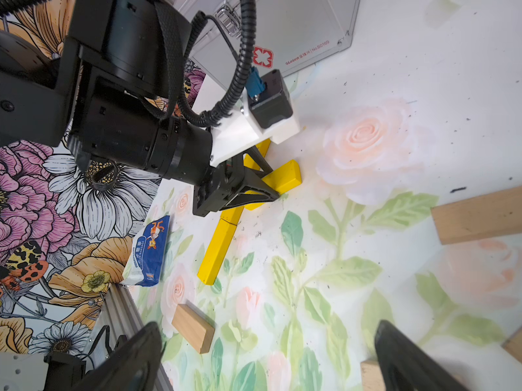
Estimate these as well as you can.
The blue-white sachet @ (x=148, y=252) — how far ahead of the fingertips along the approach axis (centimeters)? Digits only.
30.1

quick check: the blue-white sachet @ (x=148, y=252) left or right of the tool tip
left

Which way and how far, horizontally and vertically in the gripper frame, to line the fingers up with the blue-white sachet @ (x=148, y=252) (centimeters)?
left by 24.9 and down by 20.0

